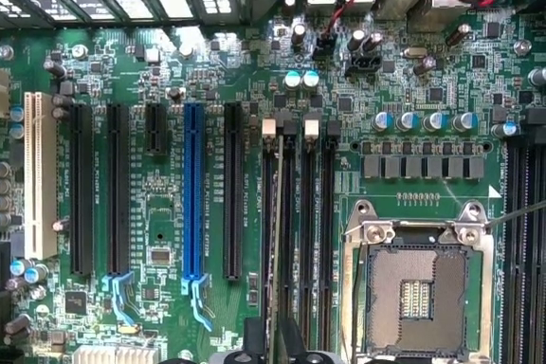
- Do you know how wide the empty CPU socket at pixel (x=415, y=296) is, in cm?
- Roughly 4.9 cm.
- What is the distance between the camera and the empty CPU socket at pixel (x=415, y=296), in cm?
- Somewhere near 19.3 cm.
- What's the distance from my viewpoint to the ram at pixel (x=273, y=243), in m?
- Roughly 0.195 m.
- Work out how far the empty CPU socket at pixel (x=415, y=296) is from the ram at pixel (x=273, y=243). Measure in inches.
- Just about 3.1 in.
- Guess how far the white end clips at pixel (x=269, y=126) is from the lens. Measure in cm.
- 17.8 cm, roughly.
